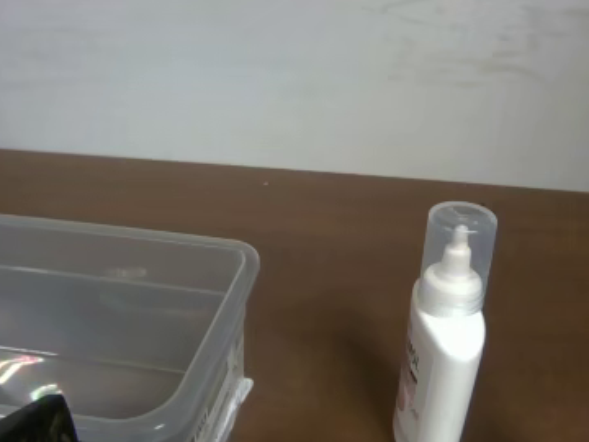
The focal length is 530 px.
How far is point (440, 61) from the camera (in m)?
0.563
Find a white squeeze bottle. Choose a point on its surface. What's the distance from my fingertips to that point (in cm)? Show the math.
Where the fingertips would meet: pixel (329, 424), depth ~ 9.5 cm
White squeeze bottle: pixel (445, 326), depth ~ 23.6 cm
Forward = object depth - fingertip depth = 23.6 - 9.5 = 14.1 cm
Right of the fingertips ~ 5.1 cm
Down from the fingertips ~ 0.9 cm
Straight-line distance = sqrt(forward**2 + right**2 + down**2) = sqrt(14.1**2 + 5.1**2 + 0.9**2) = 15.0 cm
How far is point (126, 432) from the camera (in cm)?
19.0
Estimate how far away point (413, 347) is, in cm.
25.1
